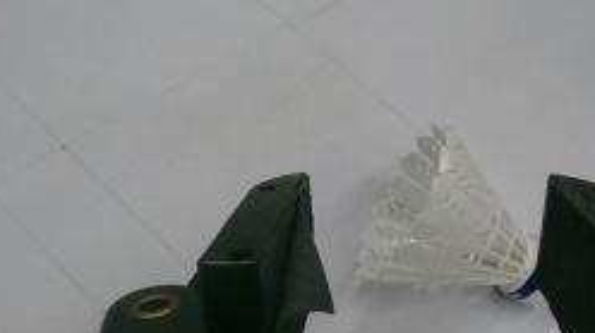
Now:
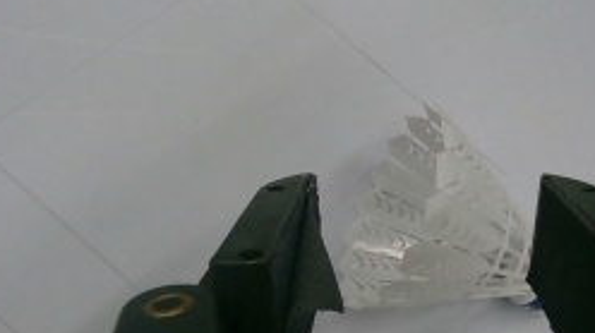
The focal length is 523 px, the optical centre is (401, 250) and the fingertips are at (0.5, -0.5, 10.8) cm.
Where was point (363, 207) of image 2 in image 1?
[378, 214]
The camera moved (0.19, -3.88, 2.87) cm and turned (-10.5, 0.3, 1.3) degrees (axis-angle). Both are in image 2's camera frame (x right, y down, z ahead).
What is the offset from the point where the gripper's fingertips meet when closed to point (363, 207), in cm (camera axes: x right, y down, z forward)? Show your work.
Same point in image 1: (378, 214)
Lens distortion: small
Without the rotation = (378, 214) rotated by (10.5, -0.3, -1.3) degrees = (373, 116)
Parallax in y = 116 - 207 = -91 px
Pixels from centre = 116 - 250 = -134 px
Depth = (focal length · move down - pixels from centre · move ahead) / parallax = (523 · (-3.88) - (-134) · 2.87) / (-91) = (-2029.24 - (-384.58)) / (-91) = -1644.66 / (-91) = 18.1 cm
Right of the camera = (x - centre x) · depth / focal length = (363 - 401) · 18.1 / 523 = -1.3 cm
Down from the camera = (y - centre y) · depth / focal length = (207 - 250) · 18.1 / 523 = -1.5 cm
Offset = (right, down, depth) - fingertips = (-1.3, -1.5, 18.1) - (0.5, -0.5, 10.8) = (-1.8, -1.0, 7.3) cm
Between the fingers? no
